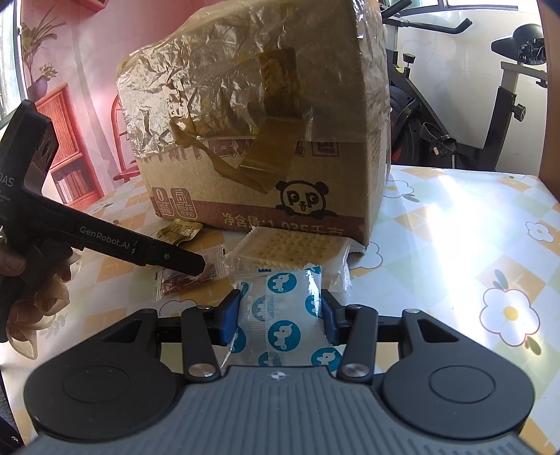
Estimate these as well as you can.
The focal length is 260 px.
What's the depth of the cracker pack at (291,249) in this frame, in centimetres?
The cracker pack at (291,249) sits about 21.4 centimetres away.
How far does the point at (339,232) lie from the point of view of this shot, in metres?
About 0.216 metres.
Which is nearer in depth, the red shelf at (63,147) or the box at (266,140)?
Should be the box.
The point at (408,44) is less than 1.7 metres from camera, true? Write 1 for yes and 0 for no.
1
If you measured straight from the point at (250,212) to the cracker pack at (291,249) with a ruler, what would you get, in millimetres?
I get 63 millimetres.
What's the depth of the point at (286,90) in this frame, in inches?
Somewhere near 6.5 inches.
